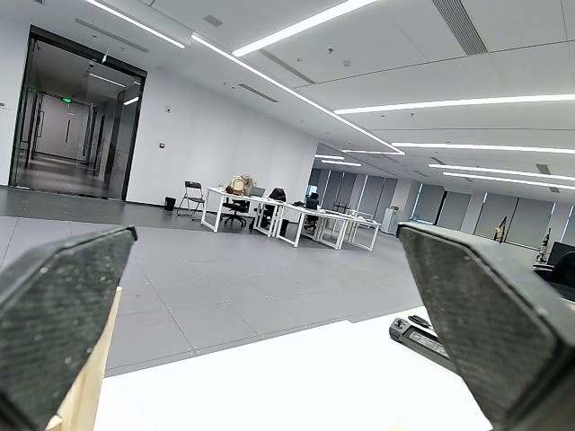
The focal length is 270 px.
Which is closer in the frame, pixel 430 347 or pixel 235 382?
pixel 235 382

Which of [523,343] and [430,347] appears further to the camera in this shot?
[430,347]

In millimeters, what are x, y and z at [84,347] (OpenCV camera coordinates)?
(-49, 32, 68)

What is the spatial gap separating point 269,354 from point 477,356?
0.545 meters

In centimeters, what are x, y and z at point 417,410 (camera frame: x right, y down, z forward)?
(24.8, 34.0, 49.3)

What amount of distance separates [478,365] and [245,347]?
0.551 meters

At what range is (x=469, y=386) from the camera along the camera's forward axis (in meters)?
0.064

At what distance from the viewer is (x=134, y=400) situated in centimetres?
37.1

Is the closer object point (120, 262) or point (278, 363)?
point (120, 262)

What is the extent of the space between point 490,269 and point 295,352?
57.8cm

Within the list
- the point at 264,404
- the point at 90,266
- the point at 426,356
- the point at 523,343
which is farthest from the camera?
the point at 426,356

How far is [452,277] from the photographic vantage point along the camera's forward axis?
6.8 centimetres

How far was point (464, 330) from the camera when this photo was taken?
0.065 metres

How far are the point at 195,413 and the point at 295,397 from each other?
0.530ft

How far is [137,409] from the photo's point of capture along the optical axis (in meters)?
0.360

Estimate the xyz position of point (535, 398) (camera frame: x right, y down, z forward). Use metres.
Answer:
(0.045, 0.031, 0.047)

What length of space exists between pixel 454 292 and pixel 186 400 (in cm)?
44.2

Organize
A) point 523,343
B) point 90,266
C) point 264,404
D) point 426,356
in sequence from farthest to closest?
point 426,356, point 264,404, point 90,266, point 523,343

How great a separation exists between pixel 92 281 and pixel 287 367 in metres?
0.521

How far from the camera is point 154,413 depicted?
361 millimetres

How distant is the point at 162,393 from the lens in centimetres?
39.4

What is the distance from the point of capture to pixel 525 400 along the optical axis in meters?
0.049

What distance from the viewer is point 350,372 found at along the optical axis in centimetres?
55.4
